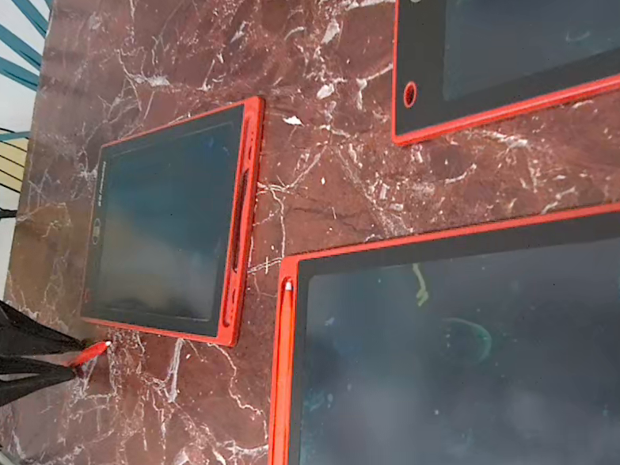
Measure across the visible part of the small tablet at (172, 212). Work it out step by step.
Physical size ≈ 14.1 cm
Opposite edges: (159, 332), (182, 121)
Size in the image = √((182 − 159)² + (332 − 121)²) = 212 px
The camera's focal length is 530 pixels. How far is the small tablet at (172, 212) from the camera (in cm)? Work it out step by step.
Depth = focal length × physical size ÷ size in the image = 530 × 14.1 ÷ 212 = 35.2 cm
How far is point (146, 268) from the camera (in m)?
0.395
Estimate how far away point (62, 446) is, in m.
0.466
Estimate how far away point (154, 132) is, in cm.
41.1
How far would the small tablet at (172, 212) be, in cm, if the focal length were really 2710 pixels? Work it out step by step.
Depth = focal length × physical size ÷ size in the image = 2710 × 14.1 ÷ 212 = 180.2 cm
